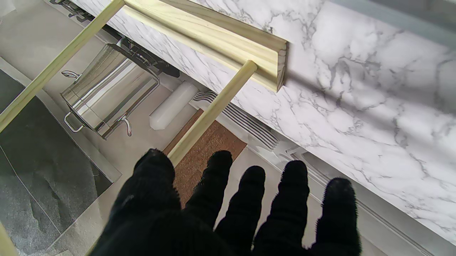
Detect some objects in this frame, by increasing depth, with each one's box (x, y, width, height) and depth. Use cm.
light wooden rack: [0, 0, 287, 256]; 20.2 cm
brown mat: [164, 109, 83, 97]; 48.5 cm
white cylindrical object: [149, 81, 49, 49]; 52.7 cm
stainless steel pot: [61, 44, 99, 95]; 59.3 cm

